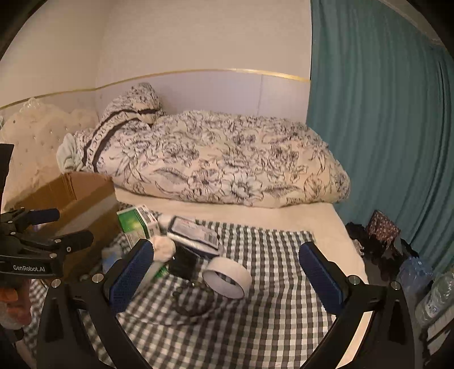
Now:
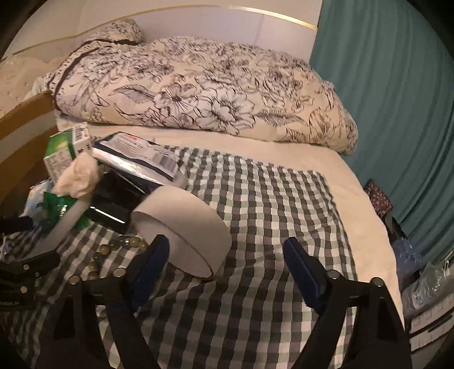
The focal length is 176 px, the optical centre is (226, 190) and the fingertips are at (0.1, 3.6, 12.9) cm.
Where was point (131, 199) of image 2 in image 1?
[192, 260]
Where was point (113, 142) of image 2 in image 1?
[177, 227]
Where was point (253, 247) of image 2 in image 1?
[263, 282]
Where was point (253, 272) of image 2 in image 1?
[263, 294]
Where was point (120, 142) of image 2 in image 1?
[180, 226]
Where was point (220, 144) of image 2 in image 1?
[239, 216]
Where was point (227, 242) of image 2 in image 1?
[250, 280]
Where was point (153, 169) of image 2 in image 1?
[206, 245]
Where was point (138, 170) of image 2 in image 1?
[198, 246]
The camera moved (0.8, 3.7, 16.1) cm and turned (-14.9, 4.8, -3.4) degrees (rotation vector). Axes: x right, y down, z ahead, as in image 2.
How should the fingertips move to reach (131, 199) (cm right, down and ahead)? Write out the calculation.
Same point in image 1: (192, 260)
Lens distortion: too large to triangulate
Depth: about 17.5 cm
Right of the camera: about -10.6 cm
Down from the camera: about 1.0 cm
Offset = (right, down, depth) - fingertips = (-10.6, 1.0, 17.5) - (0.1, 3.6, 12.9) = (-10.7, -2.6, 4.6) cm
Between the fingers? no
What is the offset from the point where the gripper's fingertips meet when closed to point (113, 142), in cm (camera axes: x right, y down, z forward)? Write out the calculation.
Same point in image 1: (177, 227)
Lens distortion: too large to triangulate
Depth: about 17.1 cm
Right of the camera: about -13.4 cm
Down from the camera: about -5.7 cm
Offset = (right, down, depth) - fingertips = (-13.4, -5.7, 17.1) - (0.1, 3.6, 12.9) = (-13.5, -9.3, 4.2) cm
Between the fingers? no
